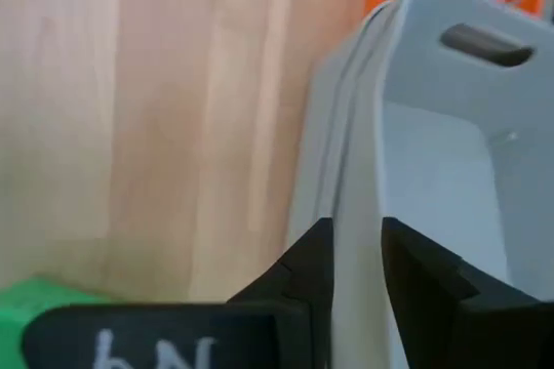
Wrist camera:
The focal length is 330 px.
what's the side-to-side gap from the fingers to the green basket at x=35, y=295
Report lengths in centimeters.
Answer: 14.9 cm left
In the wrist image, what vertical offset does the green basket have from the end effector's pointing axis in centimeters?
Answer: 5.0 cm down
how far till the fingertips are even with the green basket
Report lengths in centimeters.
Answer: 3.2 cm
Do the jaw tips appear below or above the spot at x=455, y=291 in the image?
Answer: above
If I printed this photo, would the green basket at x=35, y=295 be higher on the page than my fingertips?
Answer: no
